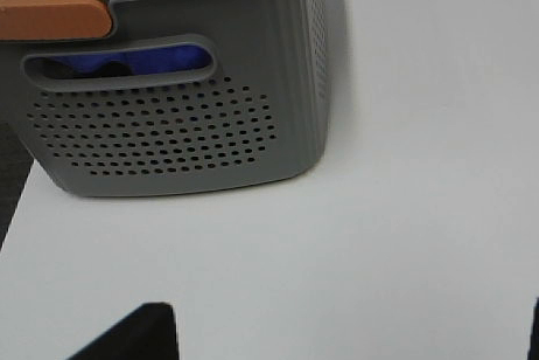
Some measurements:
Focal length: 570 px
**Question:** In gripper coordinates, how is the orange handle at (7, 16) offset from the fingertips? I need it in m. Count right and down and forward as positive.
**Answer:** -0.20, -0.05, 0.25

**Question:** In 3D, how far are the fingertips from the basket at (235, 122)? I need it in m.
**Answer:** 0.32

